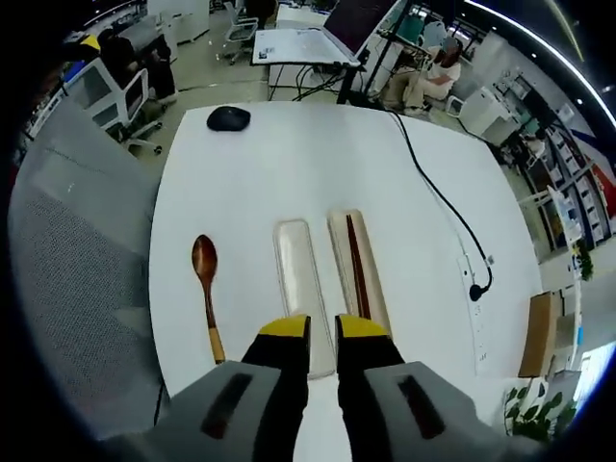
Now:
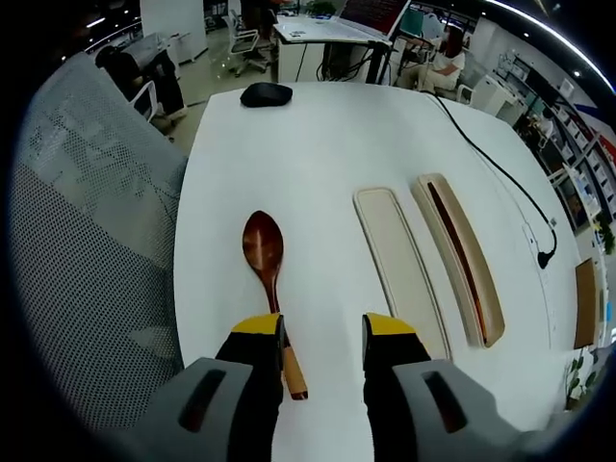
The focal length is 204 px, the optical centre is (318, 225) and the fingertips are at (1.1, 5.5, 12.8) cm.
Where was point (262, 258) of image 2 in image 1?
[202, 269]
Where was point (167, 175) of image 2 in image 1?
[147, 191]
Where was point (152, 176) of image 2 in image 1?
[135, 188]
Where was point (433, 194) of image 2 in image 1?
[349, 227]
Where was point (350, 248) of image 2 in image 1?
[263, 268]
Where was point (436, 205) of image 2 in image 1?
[349, 237]
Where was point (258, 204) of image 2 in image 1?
[205, 226]
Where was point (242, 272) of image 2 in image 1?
[191, 275]
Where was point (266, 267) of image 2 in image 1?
[204, 276]
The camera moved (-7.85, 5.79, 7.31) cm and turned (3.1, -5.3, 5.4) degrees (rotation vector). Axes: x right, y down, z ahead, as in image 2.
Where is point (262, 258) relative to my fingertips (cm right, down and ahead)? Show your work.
Same point in image 1: (202, 269)
Lens distortion: too large to triangulate
Depth by eye ≈ 18.5 cm
Right of the camera ≈ -5.2 cm
Down from the camera ≈ 3.1 cm
Offset = (right, down, depth) - fingertips = (-5.2, 3.1, 18.5) - (1.1, 5.5, 12.8) = (-6.3, -2.4, 5.7) cm
Between the fingers? no
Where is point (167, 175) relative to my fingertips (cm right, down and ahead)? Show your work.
Same point in image 1: (147, 191)
Lens distortion: too large to triangulate
Depth by eye ≈ 22.1 cm
Right of the camera ≈ -20.9 cm
Down from the camera ≈ -6.9 cm
Offset = (right, down, depth) - fingertips = (-20.9, -6.9, 22.1) - (1.1, 5.5, 12.8) = (-22.0, -12.4, 9.3) cm
Between the fingers? no
